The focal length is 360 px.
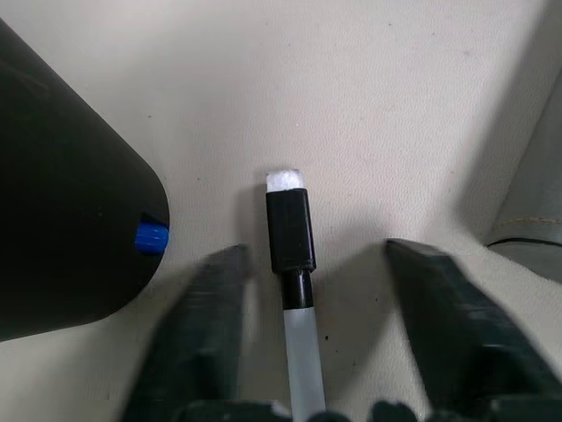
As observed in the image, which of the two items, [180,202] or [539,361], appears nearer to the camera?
[539,361]

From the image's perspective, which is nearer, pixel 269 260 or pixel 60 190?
pixel 60 190

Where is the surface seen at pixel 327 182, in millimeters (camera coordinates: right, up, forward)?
(15, 9, 116)

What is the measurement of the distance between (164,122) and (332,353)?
0.097 metres

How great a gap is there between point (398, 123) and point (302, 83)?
36 millimetres

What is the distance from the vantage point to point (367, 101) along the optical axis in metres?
0.121

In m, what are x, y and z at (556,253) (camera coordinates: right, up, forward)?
(0.066, -0.010, 0.084)

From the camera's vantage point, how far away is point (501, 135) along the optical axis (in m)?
0.112

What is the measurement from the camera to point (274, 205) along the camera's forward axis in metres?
0.106

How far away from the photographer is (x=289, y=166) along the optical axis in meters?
0.118

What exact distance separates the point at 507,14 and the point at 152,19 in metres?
0.131

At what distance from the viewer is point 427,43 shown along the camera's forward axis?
124 millimetres

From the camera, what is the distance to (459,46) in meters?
0.122

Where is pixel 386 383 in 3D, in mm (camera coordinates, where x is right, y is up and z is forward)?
(30, -50, 100)

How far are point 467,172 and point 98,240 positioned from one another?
0.107 metres

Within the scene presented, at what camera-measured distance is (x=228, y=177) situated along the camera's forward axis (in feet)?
0.394

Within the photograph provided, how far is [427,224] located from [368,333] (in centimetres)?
3.8

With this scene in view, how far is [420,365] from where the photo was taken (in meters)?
0.081

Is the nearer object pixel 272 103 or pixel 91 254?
pixel 91 254

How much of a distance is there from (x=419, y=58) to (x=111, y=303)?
0.128 m

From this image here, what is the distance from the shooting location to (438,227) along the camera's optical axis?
108 millimetres
